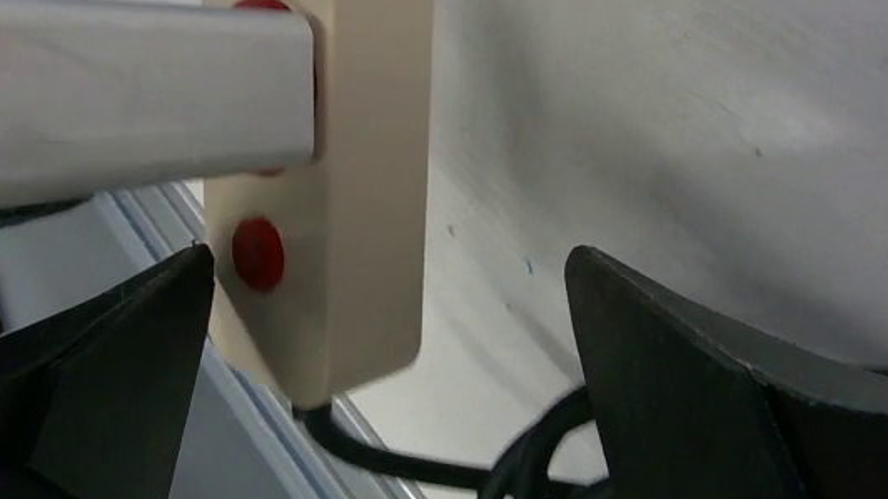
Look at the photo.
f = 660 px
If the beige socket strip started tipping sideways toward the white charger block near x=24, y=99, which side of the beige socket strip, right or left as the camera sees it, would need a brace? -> Left.
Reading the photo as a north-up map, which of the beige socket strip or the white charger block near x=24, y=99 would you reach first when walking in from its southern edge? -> The beige socket strip.
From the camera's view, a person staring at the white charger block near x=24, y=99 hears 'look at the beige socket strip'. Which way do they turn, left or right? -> Right.
